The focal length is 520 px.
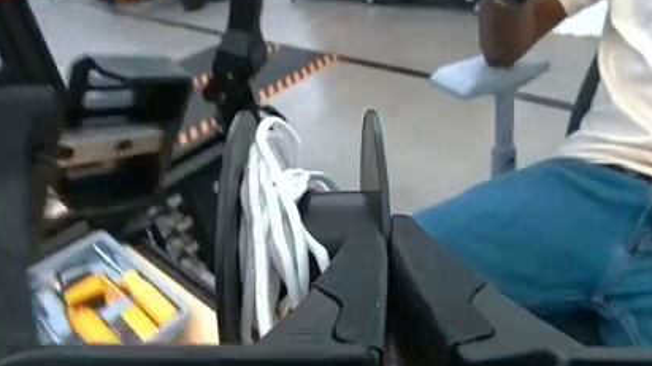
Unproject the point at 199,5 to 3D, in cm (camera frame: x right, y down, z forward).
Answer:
(-107.9, -151.5, 432.0)

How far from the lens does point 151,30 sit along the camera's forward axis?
3901 millimetres

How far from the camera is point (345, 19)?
11.524ft

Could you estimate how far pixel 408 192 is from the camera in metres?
1.852

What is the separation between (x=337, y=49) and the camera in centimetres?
308.4

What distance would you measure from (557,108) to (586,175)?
1.558m

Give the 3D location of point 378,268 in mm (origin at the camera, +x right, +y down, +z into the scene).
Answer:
(8, 13, 79)

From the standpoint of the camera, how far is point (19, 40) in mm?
516

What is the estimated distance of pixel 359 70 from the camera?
279.0 cm

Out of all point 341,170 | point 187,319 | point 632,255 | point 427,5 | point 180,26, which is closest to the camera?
point 187,319

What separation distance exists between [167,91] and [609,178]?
2.203 ft

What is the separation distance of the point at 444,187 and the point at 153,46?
2.562 meters

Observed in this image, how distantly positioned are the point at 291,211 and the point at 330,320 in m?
0.063

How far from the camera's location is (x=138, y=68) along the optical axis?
17.1cm

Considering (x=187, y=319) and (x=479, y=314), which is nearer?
(x=479, y=314)

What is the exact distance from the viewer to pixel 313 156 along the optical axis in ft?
7.037

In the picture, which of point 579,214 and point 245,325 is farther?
point 579,214

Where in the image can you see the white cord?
[278,232]
